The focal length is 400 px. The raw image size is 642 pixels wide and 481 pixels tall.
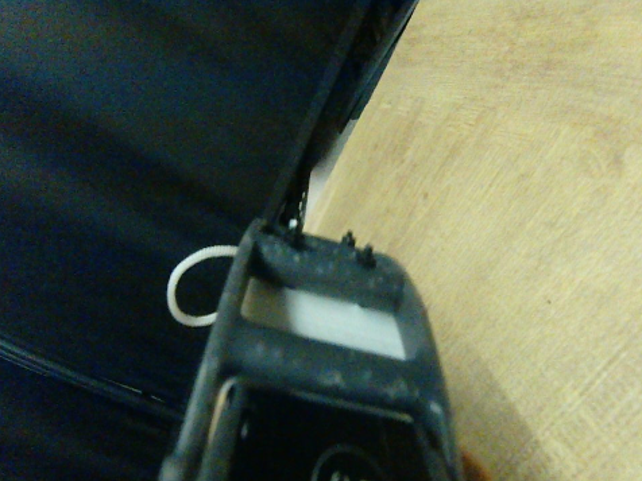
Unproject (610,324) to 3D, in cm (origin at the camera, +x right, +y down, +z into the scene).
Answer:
(12.1, 3.5, 17.3)

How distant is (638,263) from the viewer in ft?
0.566

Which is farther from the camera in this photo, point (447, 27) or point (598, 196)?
point (447, 27)

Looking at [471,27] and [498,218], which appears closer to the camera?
[498,218]

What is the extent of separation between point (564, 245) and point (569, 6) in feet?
0.581

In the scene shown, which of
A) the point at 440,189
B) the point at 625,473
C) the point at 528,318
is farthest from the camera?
the point at 440,189

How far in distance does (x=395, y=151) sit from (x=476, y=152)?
120mm

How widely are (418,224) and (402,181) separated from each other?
6.4cm

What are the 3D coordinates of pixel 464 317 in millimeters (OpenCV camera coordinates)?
(85, 47, 243)

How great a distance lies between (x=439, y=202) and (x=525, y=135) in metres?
0.074

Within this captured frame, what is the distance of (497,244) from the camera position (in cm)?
24.3

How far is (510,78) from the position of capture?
0.968ft

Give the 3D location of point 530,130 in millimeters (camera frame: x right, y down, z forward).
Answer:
(131, -70, 258)

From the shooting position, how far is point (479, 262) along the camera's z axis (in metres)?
0.251

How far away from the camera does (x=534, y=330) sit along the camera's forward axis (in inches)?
7.92

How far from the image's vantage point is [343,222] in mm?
451

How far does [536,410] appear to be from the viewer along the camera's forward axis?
185 mm

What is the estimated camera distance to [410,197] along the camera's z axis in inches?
13.68

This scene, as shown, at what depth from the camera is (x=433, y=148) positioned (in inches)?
13.74

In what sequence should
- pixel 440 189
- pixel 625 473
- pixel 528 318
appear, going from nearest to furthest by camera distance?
pixel 625 473 < pixel 528 318 < pixel 440 189

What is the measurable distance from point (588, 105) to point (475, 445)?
192 millimetres

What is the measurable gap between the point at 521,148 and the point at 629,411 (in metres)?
0.161

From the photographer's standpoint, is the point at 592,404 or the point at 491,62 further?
the point at 491,62
